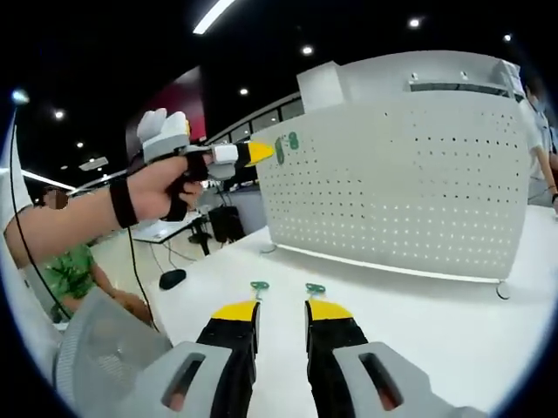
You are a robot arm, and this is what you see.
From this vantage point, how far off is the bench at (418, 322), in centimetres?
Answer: About 20.0 cm.
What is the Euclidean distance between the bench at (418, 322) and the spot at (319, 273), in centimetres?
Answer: Estimated: 26.0 cm.
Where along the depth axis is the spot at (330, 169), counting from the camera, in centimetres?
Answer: About 39.1 cm.
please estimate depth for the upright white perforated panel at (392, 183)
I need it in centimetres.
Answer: It's 30.5 cm away.
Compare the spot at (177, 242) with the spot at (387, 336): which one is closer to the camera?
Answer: The spot at (387, 336) is closer.
